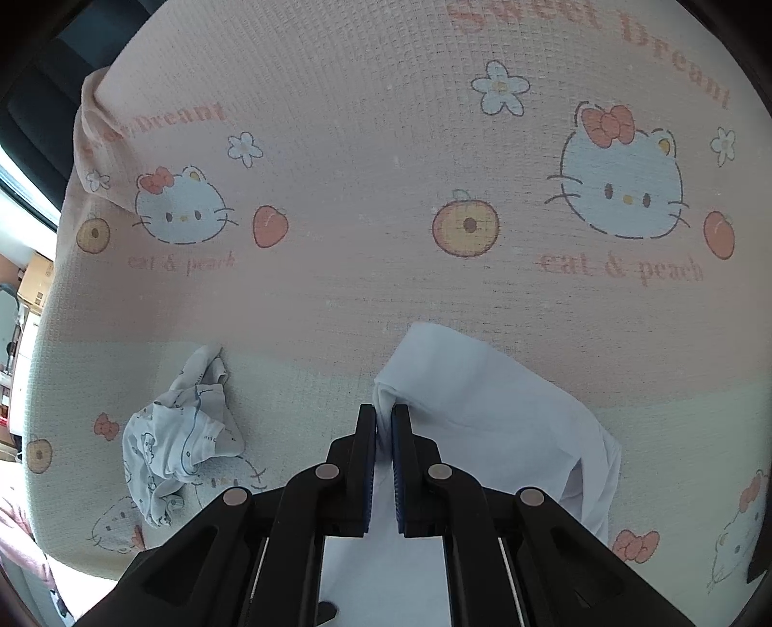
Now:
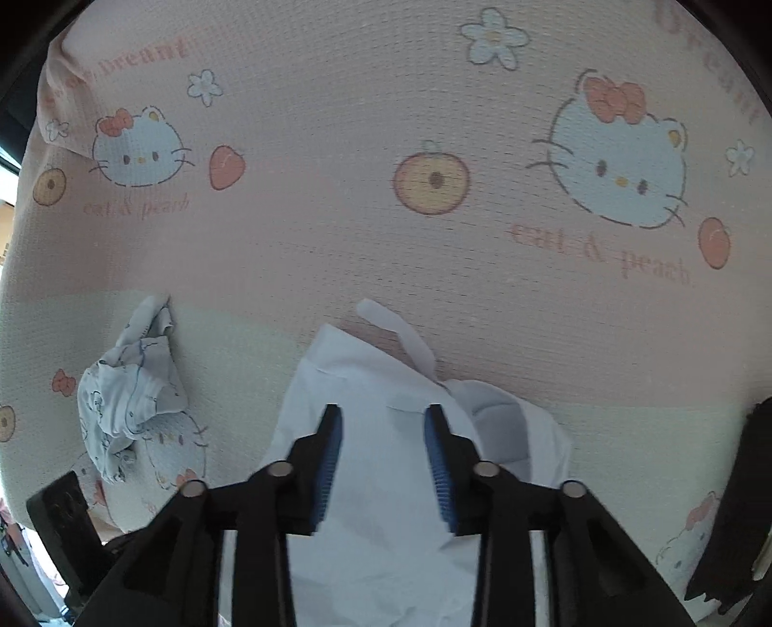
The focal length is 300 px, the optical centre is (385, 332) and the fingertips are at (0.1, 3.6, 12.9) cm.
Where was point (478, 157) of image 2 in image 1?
[503, 200]
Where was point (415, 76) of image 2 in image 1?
[439, 132]
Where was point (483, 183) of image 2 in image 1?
[510, 222]
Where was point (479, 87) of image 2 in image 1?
[495, 136]
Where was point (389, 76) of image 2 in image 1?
[417, 134]
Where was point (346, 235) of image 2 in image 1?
[394, 282]
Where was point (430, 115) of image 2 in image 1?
[456, 166]
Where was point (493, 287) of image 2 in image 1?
[532, 314]
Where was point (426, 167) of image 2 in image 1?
[459, 214]
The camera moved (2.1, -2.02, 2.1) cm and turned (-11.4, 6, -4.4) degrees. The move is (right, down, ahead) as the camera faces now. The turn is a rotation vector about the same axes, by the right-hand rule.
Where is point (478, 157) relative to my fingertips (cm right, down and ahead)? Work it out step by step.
In image 1: (503, 200)
Lens distortion: too large to triangulate
Depth by eye ≈ 22.9 cm
Right of the camera ≈ 8.5 cm
Down from the camera ≈ -15.9 cm
Offset = (right, down, depth) − fingertips = (8.5, -15.9, 22.9) − (0.1, 3.6, 12.9) = (8.4, -19.5, 10.0) cm
Would closing now pinch that exact spot? no
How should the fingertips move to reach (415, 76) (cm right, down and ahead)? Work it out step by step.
In image 1: (439, 132)
Lens distortion: too large to triangulate
Depth by eye ≈ 18.6 cm
Right of the camera ≈ 2.5 cm
Down from the camera ≈ -22.0 cm
Offset = (right, down, depth) − fingertips = (2.5, -22.0, 18.6) − (0.1, 3.6, 12.9) = (2.4, -25.6, 5.7) cm
Would closing now pinch that exact spot? no
